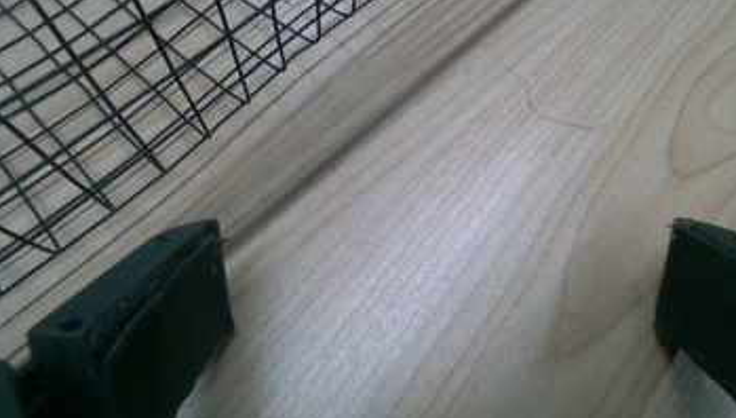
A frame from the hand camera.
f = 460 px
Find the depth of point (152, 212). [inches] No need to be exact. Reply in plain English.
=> Point (152, 212) has a depth from the camera of 5 in.
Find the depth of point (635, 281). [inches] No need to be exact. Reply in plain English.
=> Point (635, 281) has a depth from the camera of 4 in.
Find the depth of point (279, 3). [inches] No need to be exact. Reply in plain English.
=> Point (279, 3) has a depth from the camera of 6 in.
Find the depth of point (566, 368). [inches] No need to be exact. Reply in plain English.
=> Point (566, 368) has a depth from the camera of 4 in.
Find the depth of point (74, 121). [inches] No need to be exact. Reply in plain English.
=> Point (74, 121) has a depth from the camera of 5 in.
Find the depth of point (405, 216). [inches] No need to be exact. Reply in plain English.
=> Point (405, 216) has a depth from the camera of 4 in.
